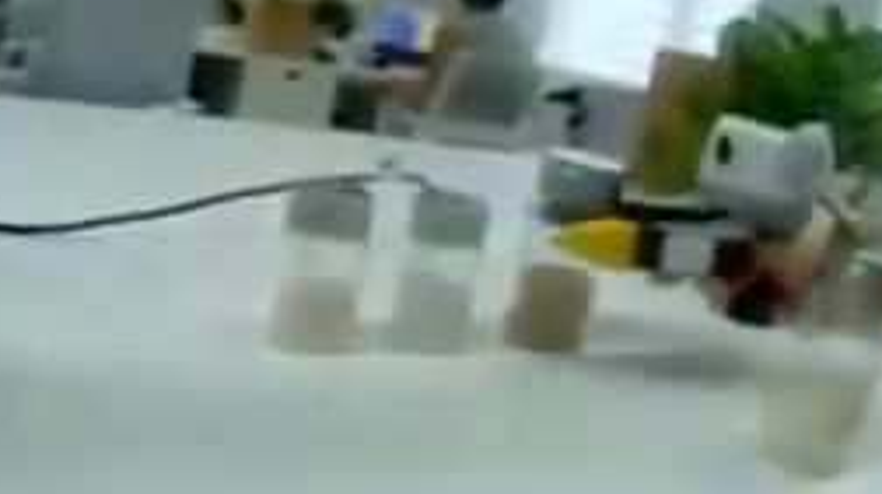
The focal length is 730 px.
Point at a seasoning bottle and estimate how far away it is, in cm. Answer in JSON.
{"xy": [432, 324], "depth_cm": 42.3}
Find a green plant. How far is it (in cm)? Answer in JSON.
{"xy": [845, 78], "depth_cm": 93.0}
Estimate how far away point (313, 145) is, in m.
1.069
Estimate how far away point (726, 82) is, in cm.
108.8
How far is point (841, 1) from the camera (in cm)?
257.4
